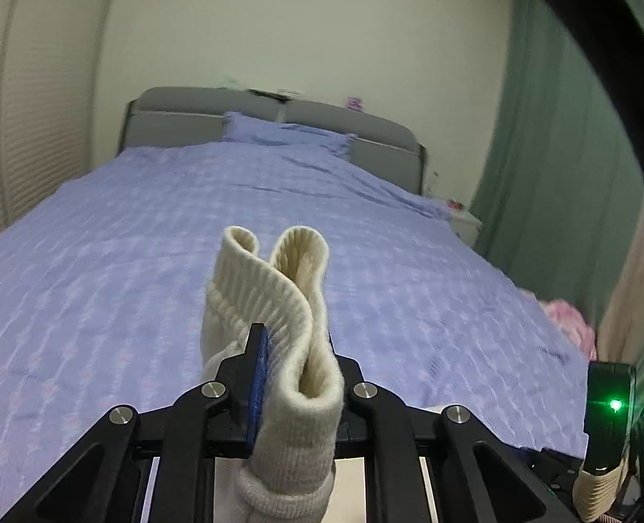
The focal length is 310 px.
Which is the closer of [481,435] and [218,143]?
[481,435]

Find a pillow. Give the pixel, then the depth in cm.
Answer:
(288, 135), 143.0 cm

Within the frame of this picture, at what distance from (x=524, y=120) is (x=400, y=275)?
5.235 feet

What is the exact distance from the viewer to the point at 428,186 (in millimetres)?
2070

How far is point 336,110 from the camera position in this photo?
1.598m

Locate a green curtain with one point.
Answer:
(567,165)

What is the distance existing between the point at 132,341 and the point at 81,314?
0.109 m

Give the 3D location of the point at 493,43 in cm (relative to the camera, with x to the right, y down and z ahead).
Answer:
(135.4, -159.6, 158.1)

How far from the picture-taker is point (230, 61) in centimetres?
149.4

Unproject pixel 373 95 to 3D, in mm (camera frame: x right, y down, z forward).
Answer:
(350, -1048, 1731)

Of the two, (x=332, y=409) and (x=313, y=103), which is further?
(x=313, y=103)

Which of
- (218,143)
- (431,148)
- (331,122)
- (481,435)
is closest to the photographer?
(481,435)

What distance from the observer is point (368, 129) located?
161.9 cm

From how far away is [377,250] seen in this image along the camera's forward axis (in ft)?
2.761

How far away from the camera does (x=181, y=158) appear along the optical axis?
3.755 feet

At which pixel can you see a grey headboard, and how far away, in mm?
[203, 115], 1381 mm

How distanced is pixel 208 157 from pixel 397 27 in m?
1.528

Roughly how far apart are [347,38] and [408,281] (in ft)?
5.428

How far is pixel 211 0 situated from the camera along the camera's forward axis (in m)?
1.270

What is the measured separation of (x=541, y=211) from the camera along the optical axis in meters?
1.377
